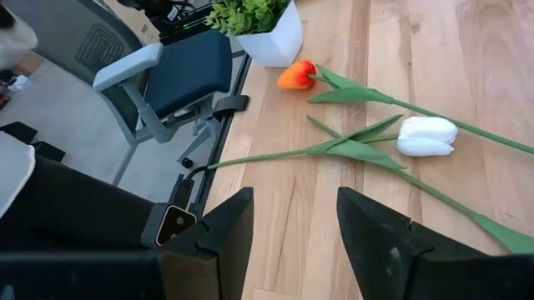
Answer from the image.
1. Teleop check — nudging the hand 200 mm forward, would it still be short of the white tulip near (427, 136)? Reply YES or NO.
NO.
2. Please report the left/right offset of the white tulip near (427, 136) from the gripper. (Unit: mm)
123 mm to the right.
